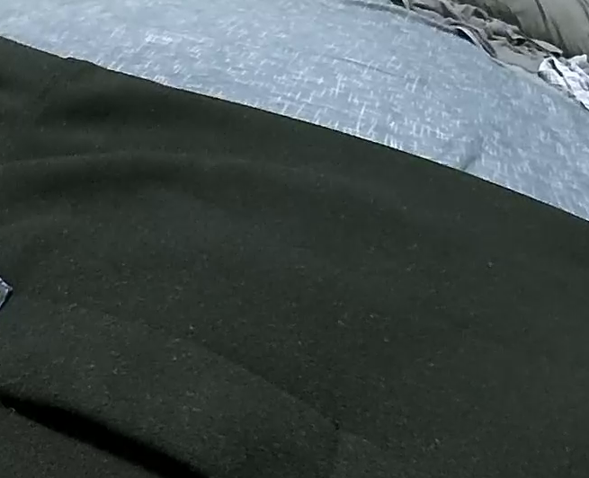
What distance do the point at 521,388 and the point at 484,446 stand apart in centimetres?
3.0

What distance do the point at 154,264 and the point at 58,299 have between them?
0.099 feet

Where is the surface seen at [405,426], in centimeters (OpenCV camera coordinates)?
(2.9, 4.8, 13.7)

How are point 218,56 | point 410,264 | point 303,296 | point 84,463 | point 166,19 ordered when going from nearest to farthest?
point 84,463
point 303,296
point 410,264
point 218,56
point 166,19

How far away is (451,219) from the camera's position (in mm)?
219

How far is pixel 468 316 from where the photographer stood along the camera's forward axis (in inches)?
7.02

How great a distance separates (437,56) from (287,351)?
1.470ft

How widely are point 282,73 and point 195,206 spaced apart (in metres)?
0.20

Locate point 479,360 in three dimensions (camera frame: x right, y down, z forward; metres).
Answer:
(0.058, 0.036, 0.163)

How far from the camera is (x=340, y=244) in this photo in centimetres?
18.7

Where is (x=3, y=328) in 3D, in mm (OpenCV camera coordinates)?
(-74, 19, 125)

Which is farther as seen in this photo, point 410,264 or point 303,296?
point 410,264

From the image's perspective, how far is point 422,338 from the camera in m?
0.16

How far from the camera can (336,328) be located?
0.16m

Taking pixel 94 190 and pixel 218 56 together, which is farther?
pixel 218 56

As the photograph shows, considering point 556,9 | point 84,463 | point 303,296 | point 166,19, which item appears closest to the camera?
point 84,463

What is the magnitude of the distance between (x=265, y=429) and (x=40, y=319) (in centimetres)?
6.5

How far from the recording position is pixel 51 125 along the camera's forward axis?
7.89 inches

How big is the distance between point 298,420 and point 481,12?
71.4 cm

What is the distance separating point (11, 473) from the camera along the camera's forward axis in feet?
0.33

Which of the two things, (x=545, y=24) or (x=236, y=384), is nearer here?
(x=236, y=384)

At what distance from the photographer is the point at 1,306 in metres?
0.13

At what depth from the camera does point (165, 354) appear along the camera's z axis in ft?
0.42
